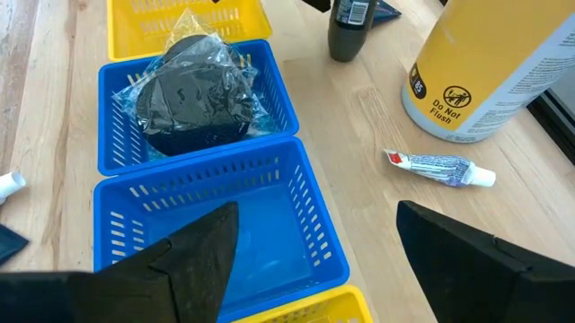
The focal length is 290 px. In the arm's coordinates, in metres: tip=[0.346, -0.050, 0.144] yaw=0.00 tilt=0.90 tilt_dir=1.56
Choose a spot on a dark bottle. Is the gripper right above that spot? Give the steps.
Dark bottle: at (344, 31)
Going straight down, the gripper lands at: (298, 279)
Offset right in the image ≈ 0.049 m
Offset up in the image ≈ 0.239 m
Image right, in the arm's axes = (cos(yaw), sin(yaw)) = (cos(0.00), sin(0.00)) = (1.000, 0.000)
Image up, in the arm's axes = (-sin(yaw), cos(yaw)) = (0.000, 1.000)
Move = offset right × image right + offset up × image up = 0.049 × (1.000, 0.000) + 0.239 × (0.000, 1.000) = (0.049, 0.239) m
Goal = tip + move = (0.346, -0.050) + (0.049, 0.239) = (0.395, 0.189) m
Distance to move = √(0.049² + 0.239²) = 0.244 m
Lined up (within 0.02 m)? 0.244 ≥ 0.02, so no
